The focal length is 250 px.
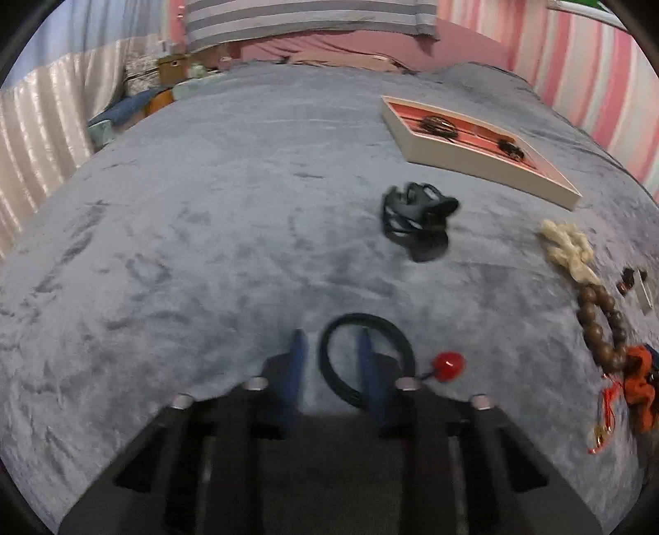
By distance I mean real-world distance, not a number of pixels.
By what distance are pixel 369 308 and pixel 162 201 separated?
200 millimetres

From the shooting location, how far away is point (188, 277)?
13.8cm

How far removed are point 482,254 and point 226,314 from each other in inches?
7.05

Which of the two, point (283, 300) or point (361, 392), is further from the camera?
point (283, 300)

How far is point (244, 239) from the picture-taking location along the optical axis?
6.36 inches

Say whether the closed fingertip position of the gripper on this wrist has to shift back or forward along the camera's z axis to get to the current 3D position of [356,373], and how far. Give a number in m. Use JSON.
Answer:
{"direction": "back", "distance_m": 0.019}

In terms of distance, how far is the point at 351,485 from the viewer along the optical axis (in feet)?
0.254

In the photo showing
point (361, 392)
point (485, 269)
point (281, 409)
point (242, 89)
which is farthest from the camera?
point (242, 89)

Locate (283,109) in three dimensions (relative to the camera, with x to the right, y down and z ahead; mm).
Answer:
(-85, -287, 383)

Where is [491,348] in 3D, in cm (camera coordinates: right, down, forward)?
(9.3, 4.5, 11.9)

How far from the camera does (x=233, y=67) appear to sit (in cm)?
117.2

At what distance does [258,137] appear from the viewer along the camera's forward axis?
0.939 feet

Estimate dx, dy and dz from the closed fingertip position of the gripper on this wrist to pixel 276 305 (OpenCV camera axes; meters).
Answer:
(-0.028, -0.016, 0.001)

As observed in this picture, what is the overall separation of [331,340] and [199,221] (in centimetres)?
13.2

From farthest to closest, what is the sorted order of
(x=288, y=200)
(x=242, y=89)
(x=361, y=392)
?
(x=242, y=89), (x=288, y=200), (x=361, y=392)

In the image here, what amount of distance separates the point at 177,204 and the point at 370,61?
162.4 centimetres

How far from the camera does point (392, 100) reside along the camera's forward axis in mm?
391

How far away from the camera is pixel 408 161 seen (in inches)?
10.27

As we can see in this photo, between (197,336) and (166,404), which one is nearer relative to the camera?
(166,404)

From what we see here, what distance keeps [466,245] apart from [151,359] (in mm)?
220

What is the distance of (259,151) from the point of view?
255 mm

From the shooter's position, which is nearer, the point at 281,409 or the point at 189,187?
the point at 281,409

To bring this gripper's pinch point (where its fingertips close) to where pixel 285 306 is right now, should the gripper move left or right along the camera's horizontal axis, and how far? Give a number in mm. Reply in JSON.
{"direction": "left", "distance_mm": 23}

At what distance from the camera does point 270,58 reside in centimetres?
122.5

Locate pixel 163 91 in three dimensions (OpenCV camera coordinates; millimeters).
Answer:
(-1146, -1221, 1124)

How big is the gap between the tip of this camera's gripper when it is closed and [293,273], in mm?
43

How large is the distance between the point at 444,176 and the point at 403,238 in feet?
0.438
